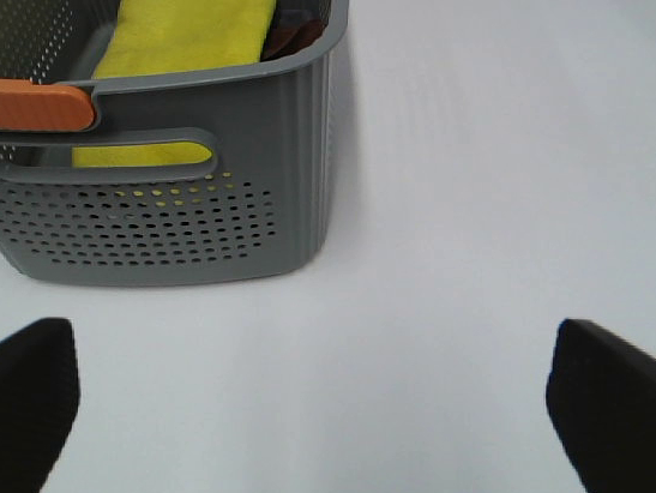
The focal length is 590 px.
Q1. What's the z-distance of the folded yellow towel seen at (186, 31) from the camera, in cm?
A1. 50.6 centimetres

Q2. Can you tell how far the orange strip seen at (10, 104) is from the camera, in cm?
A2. 25.4 centimetres

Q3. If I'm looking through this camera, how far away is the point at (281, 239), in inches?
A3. 14.7 inches

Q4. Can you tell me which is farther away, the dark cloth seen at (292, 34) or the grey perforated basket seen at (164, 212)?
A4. the dark cloth

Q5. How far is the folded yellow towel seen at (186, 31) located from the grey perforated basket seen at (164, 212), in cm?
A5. 24.2 centimetres

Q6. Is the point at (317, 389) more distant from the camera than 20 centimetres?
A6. yes

